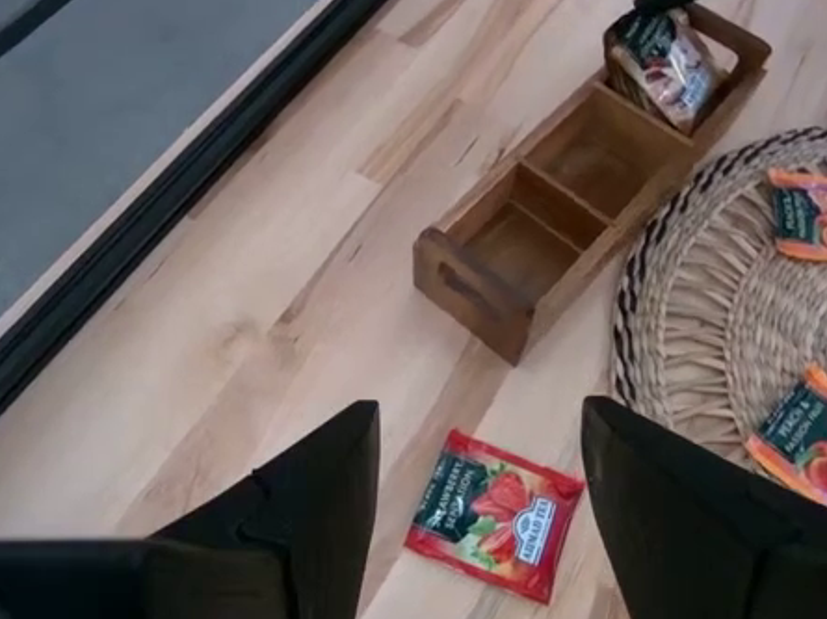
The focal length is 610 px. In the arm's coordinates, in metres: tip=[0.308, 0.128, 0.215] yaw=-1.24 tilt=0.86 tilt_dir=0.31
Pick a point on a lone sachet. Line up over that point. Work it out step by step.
Lone sachet: at (491, 515)
Going straight down, the gripper lands at: (439, 575)
Gap right in the picture: about 0.026 m
Gap up in the picture: about 0.028 m
Picture right, in the arm's axes = (cos(yaw), sin(yaw)) = (cos(-1.24), sin(-1.24)) = (0.325, -0.946)
Picture up, in the arm's axes = (-sin(yaw), cos(yaw)) = (0.946, 0.325)
Move = gap right * picture right + gap up * picture up = 0.026 * (0.325, -0.946) + 0.028 * (0.946, 0.325) = (0.035, -0.015) m
Goal = tip + move = (0.308, 0.128) + (0.035, -0.015) = (0.343, 0.113) m
Distance to move = sqrt(0.035^2 + (-0.015)^2) = 0.038 m
Lined up before the move (within 0.02 m)? 0.038 >= 0.02, so no
